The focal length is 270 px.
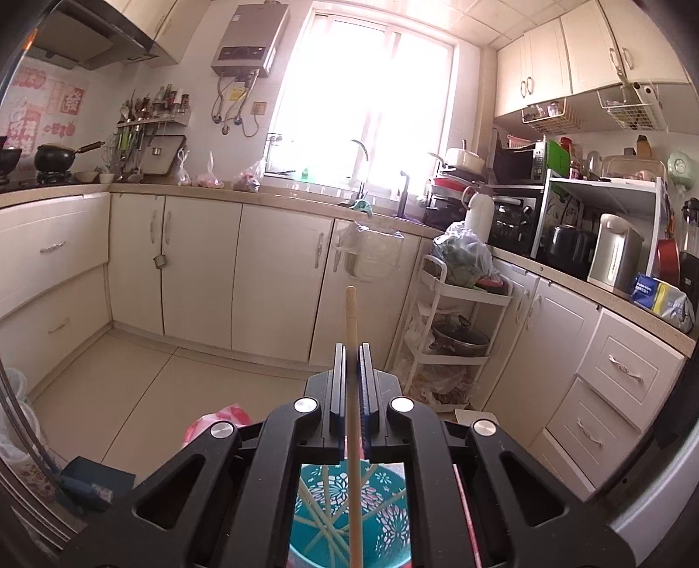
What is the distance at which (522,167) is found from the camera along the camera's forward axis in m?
1.18

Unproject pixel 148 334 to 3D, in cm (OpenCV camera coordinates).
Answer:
(-100.8, 25.5, 107.5)

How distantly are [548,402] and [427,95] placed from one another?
183.3 centimetres

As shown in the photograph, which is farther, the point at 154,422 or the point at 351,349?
the point at 154,422

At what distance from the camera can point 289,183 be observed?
1460 millimetres

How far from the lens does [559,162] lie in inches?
36.77

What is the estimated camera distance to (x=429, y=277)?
97.3 centimetres

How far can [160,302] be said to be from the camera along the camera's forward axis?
3.379ft

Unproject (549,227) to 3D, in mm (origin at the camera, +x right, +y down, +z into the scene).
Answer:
(953, -265, 986)

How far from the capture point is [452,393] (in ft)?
3.55

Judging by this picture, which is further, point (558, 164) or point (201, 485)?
point (558, 164)

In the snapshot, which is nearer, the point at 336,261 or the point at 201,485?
the point at 201,485

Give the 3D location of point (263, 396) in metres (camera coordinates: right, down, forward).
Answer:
(-0.351, 0.470, 1.019)

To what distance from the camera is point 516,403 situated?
0.81 meters

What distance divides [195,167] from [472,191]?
141.5 cm

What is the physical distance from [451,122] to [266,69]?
1.19 metres

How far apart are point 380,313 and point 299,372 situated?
18.84 inches

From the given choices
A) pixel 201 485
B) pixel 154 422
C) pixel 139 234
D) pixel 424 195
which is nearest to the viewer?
pixel 201 485

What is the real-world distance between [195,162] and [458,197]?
4.497 ft

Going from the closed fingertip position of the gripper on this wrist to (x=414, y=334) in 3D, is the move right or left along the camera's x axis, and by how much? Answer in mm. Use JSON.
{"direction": "right", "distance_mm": 252}

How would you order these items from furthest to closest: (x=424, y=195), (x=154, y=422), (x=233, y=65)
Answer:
(x=424, y=195) > (x=233, y=65) > (x=154, y=422)

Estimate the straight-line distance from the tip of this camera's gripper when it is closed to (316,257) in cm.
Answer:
94.2

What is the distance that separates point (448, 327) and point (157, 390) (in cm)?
123.7

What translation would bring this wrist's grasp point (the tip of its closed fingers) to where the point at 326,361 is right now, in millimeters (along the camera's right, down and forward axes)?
(-97, 321, 1078)

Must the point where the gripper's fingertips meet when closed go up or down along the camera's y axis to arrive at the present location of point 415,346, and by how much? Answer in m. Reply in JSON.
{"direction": "down", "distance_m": 0.204}

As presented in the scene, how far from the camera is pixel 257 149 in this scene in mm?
1348

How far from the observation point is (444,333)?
100.7cm
